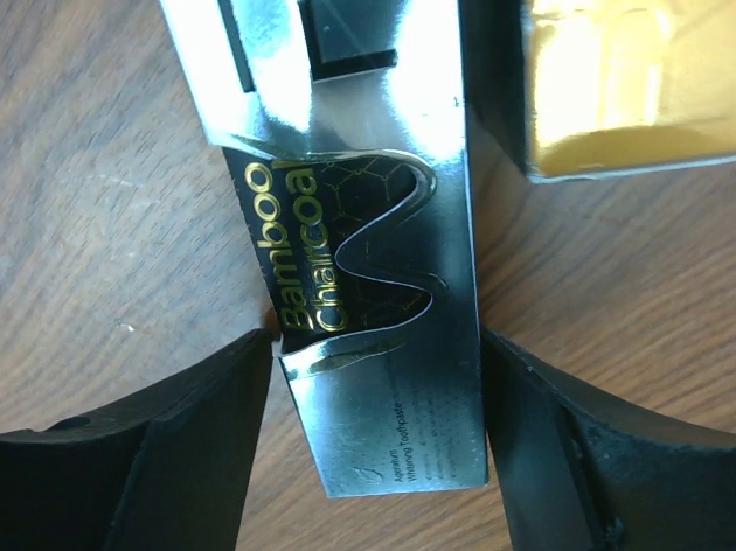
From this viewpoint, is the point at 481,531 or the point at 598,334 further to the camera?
the point at 481,531

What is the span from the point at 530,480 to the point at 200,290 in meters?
0.107

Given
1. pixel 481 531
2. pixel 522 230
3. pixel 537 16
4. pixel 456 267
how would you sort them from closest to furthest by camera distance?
pixel 537 16 < pixel 456 267 < pixel 522 230 < pixel 481 531

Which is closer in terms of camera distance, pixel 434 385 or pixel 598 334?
pixel 434 385

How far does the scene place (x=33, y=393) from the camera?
0.170 m

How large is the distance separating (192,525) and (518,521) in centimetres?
7.1

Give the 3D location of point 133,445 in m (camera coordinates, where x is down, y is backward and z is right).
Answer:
(0.025, -0.066, -0.034)

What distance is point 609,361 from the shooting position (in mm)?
153

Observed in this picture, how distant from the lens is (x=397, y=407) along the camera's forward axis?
0.132 metres

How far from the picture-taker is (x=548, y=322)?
14.7cm

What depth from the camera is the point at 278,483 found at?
19.1 centimetres

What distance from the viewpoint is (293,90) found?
91 mm

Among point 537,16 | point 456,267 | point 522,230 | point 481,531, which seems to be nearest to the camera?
point 537,16

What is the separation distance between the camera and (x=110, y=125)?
0.397 feet

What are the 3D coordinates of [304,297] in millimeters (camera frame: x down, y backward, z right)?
(6, -120, -16)

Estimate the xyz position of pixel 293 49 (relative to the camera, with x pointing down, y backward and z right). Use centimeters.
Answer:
(-4.3, -8.7, -1.4)

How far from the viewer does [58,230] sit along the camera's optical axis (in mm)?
136

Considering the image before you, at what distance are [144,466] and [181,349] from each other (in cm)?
9.3

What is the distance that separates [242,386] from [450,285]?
0.059 metres

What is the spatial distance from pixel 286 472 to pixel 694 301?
16.1 cm

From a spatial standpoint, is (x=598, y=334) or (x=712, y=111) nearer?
(x=712, y=111)

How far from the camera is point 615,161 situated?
7.4cm

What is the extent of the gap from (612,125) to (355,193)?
0.052 meters
